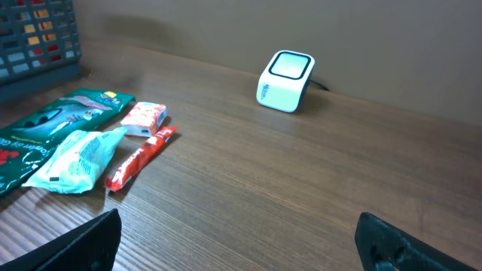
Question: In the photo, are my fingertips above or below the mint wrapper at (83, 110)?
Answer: below

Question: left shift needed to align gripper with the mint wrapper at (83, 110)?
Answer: yes

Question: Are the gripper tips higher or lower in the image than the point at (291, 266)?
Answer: higher

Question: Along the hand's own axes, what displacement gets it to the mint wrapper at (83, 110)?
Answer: 276 mm left, then 67 mm down, then 332 mm forward

